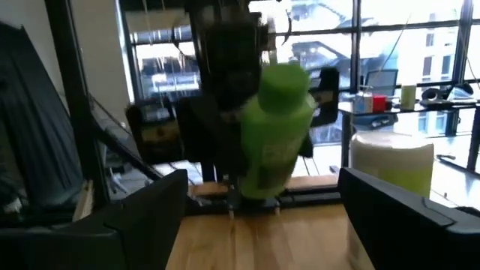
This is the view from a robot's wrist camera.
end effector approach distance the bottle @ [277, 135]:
1.3 centimetres
